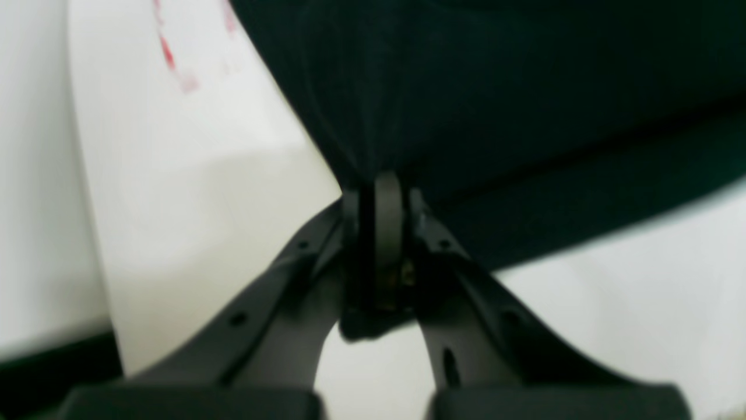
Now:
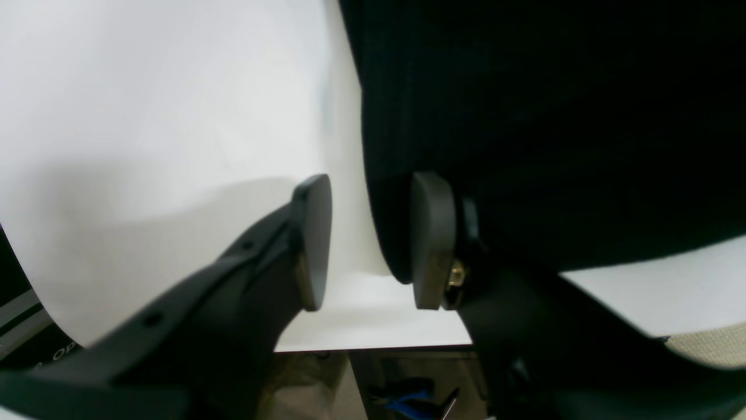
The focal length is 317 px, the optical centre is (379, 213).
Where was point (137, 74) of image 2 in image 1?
[237, 267]
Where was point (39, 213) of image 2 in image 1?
[157, 336]
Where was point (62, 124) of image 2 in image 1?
[189, 287]
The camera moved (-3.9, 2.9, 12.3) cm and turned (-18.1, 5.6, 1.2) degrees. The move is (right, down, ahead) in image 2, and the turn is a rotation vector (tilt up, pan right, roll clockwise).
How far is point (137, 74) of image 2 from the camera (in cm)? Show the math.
Same point in image 1: (237, 267)
Lens distortion: small
Without the rotation = (237, 267) rotated by (18.1, -5.6, -1.2) degrees = (199, 170)
Disparity in y = 170 − 74 = 96 px
Pixels from centre = 170 − 213 = -43 px
Depth = (focal length × move down − pixels from centre × move ahead) / disparity = (317 × 2.9 − (-43) × 12.3) / 96 = (919.3 − (-528.9)) / 96 = 1448.2 / 96 = 15.1 cm
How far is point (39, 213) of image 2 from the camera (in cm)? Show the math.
Same point in image 1: (157, 336)
Lens distortion: small
Without the rotation = (157, 336) rotated by (18.1, -5.6, -1.2) degrees = (128, 240)
Disparity in x = 128 − 39 = 89 px
Pixels from centre = 128 − 379 = -251 px
Depth = (focal length × move right − pixels from centre × move ahead) / disparity = (317 × (-3.9) − (-251) × 12.3) / 89 = (-1236.3 − (-3087.3)) / 89 = 1851 / 89 = 20.8 cm
